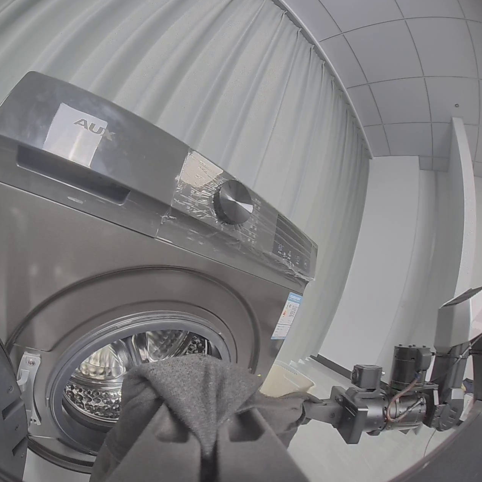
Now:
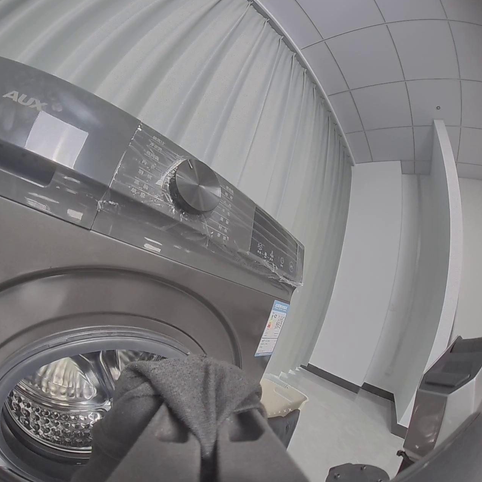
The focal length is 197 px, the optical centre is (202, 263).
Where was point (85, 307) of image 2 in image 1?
[146, 297]
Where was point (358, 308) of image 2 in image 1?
[370, 303]
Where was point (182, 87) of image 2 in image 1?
[203, 85]
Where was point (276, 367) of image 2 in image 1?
[287, 355]
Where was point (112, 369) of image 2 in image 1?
[140, 349]
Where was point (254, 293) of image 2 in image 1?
[273, 286]
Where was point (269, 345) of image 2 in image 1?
[283, 331]
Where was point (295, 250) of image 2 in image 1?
[309, 249]
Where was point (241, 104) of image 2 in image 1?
[260, 100]
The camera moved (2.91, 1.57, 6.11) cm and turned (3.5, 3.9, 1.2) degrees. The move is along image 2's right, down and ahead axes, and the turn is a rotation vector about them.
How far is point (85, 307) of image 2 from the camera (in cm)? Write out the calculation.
Same point in image 1: (146, 297)
Lens distortion: too large to triangulate
Estimated depth: about 17.7 cm
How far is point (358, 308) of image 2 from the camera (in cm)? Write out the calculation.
Same point in image 1: (370, 303)
Lens distortion: too large to triangulate
Estimated depth: about 185.7 cm
